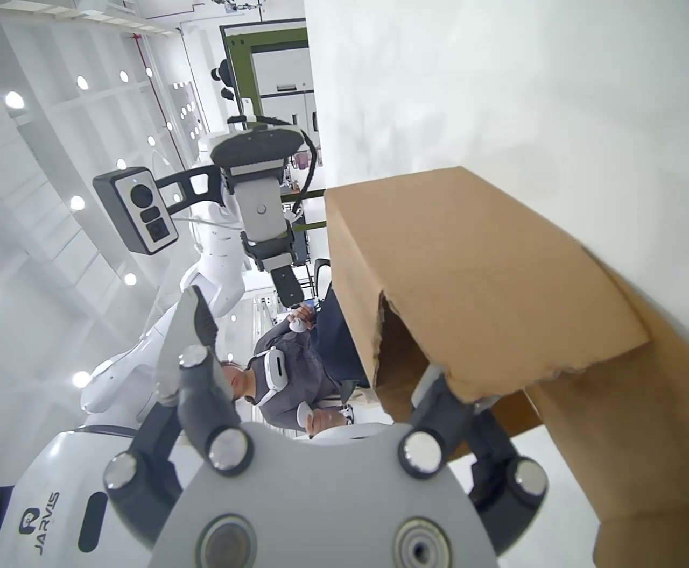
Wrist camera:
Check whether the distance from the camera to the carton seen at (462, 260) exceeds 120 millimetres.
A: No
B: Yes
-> A
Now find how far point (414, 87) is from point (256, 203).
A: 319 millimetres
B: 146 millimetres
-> B
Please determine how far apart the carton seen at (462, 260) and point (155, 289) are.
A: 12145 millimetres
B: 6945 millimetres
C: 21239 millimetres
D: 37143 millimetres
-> B
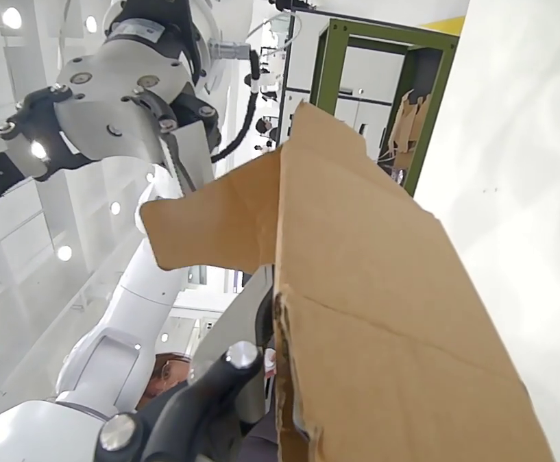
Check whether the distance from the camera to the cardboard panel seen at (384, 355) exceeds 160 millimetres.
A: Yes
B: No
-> B
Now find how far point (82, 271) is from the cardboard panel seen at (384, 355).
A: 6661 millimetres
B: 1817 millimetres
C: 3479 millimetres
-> A
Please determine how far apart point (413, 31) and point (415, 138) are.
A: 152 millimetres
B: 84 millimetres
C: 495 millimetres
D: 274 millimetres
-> D
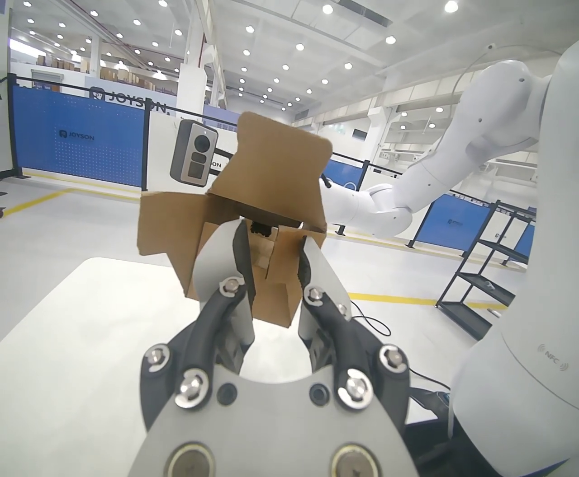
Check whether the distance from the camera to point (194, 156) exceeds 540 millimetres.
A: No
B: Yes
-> A
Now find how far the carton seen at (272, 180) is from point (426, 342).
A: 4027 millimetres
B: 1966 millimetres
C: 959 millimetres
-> B
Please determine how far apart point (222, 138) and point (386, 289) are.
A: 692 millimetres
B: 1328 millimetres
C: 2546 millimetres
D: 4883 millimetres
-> C
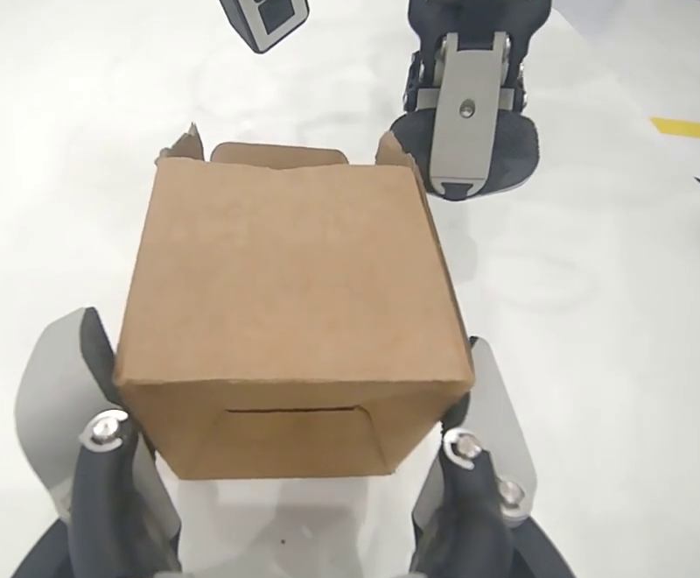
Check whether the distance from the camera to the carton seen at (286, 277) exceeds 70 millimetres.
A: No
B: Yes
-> B
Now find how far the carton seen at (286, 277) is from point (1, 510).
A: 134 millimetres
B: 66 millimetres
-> A
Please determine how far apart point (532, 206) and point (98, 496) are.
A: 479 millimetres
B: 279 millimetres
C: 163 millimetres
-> B
